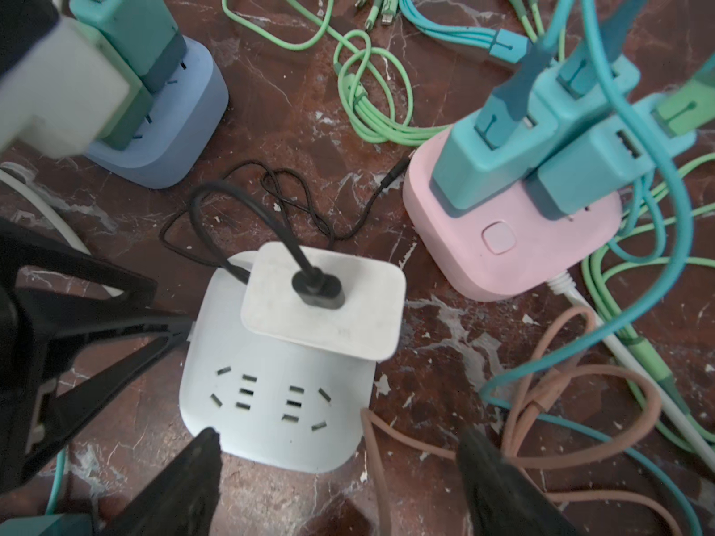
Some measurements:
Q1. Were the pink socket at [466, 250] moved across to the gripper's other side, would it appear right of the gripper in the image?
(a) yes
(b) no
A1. b

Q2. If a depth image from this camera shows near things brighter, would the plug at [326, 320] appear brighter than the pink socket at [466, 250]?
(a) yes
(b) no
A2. a

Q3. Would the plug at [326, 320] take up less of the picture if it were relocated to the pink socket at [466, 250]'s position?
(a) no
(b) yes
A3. b

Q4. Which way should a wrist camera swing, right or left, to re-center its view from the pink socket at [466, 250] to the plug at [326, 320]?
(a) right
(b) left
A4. b

